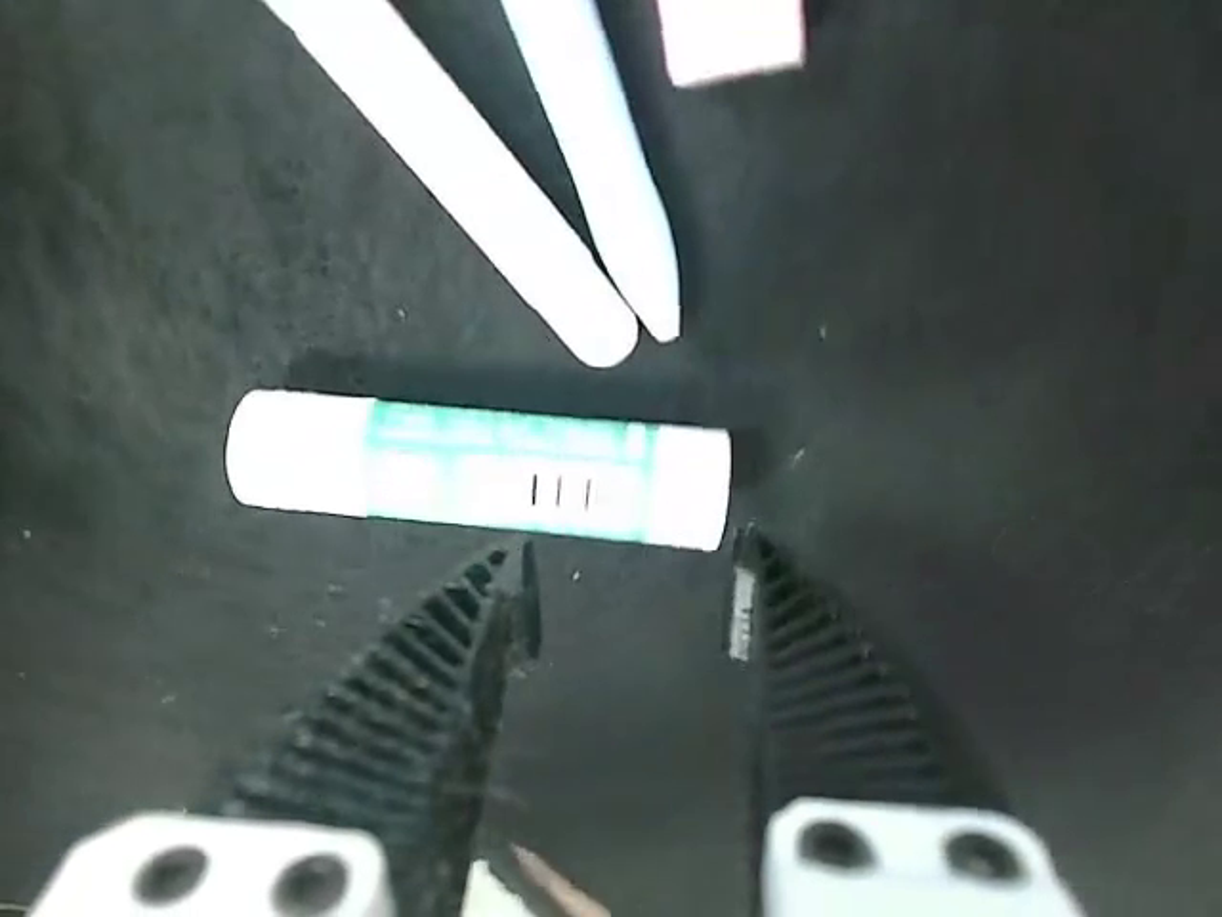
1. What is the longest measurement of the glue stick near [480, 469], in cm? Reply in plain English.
Roughly 8.6 cm at its longest.
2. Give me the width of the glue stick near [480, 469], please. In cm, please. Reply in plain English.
Roughly 2.0 cm.
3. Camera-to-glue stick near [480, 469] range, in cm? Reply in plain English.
14.5 cm or so.
